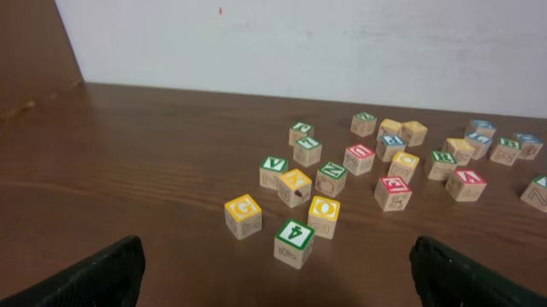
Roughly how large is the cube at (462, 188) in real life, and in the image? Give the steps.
Actual size ≈ 4.5 cm
Edge pixels: (455, 200), (474, 171)
Size in pixels = √((474 − 455)² + (200 − 171)²) = 35 px
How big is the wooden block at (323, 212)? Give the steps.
Actual size ≈ 4.1 cm
Edge pixels: (317, 236), (327, 198)
Size in pixels = √((327 − 317)² + (236 − 198)²) = 39 px
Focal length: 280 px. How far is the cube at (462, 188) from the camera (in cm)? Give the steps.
Distance = focal length × actual size / size in pixels = 280 × 4.5 / 35 = 36.0 cm
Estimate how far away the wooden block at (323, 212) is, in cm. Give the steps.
Distance = focal length × actual size / size in pixels = 280 × 4.1 / 39 = 29.4 cm
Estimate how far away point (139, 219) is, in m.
0.313
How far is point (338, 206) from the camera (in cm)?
29.8
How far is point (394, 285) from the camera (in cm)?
25.8
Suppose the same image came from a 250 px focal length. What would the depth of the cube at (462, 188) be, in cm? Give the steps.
Distance = focal length × actual size / size in pixels = 250 × 4.5 / 35 = 32.1 cm
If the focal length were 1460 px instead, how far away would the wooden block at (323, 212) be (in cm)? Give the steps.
Distance = focal length × actual size / size in pixels = 1460 × 4.1 / 39 = 153.5 cm
